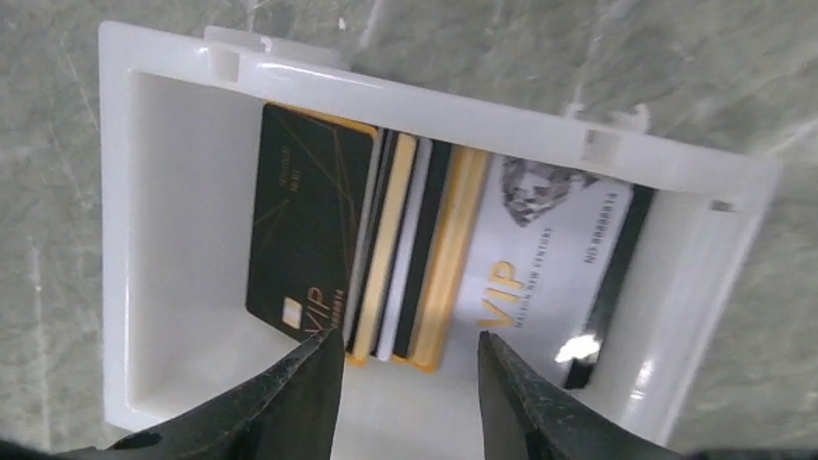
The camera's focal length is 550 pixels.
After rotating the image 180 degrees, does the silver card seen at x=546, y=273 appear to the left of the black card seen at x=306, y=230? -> yes
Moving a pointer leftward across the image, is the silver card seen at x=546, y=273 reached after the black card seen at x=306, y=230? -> no
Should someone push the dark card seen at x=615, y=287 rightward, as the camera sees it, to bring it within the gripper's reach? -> no
